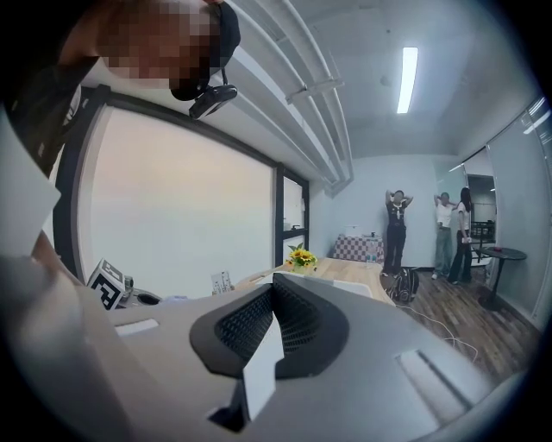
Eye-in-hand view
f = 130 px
In terms of depth, which comes first from the camera: point (281, 165) or point (236, 183)? Answer: Point (236, 183)
What depth does the camera see point (337, 213) at? Answer: Approx. 8.7 feet
If I'm looking through this camera, how far away is point (342, 277)? Answer: Approx. 2.5 feet
what depth is point (342, 221) at Answer: Approx. 8.5 feet
point (341, 217) vs point (333, 176), which is further away Answer: Point (341, 217)
